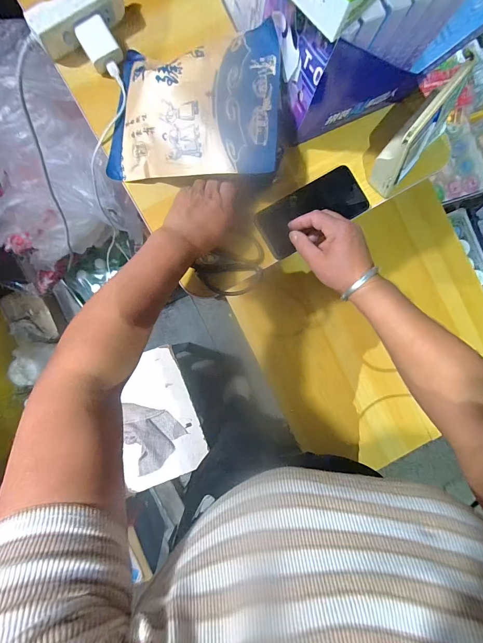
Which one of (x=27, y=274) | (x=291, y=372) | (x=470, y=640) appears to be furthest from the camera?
(x=27, y=274)

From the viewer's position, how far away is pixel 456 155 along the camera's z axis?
115.4 centimetres

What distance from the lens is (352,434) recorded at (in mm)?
724

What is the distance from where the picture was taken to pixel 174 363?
0.792 meters

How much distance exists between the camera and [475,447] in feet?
0.896

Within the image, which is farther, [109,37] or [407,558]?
[109,37]

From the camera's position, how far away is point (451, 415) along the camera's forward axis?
0.293 meters

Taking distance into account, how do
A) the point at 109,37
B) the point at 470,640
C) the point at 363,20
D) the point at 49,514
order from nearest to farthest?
the point at 470,640, the point at 49,514, the point at 363,20, the point at 109,37

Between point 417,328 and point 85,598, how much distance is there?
0.337 m

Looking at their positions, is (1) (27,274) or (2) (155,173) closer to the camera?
(2) (155,173)

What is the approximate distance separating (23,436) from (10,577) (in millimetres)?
97

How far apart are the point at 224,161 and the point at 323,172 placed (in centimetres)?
17.2

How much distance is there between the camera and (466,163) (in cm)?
115.0

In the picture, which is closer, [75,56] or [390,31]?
[390,31]

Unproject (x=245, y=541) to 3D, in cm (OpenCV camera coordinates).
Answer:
(0.2, 13.6, 18.9)

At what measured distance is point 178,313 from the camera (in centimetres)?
121.2

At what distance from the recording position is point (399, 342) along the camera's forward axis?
1.081 feet

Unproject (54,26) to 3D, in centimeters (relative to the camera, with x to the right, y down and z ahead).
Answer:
(-23.7, -37.6, 39.0)

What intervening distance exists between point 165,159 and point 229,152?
0.090 meters

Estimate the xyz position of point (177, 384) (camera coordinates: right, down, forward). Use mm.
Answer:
(-165, 163, 791)

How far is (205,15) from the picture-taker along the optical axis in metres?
0.460

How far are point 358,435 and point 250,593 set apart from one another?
0.635 metres

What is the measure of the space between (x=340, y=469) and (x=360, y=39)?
23.77 inches
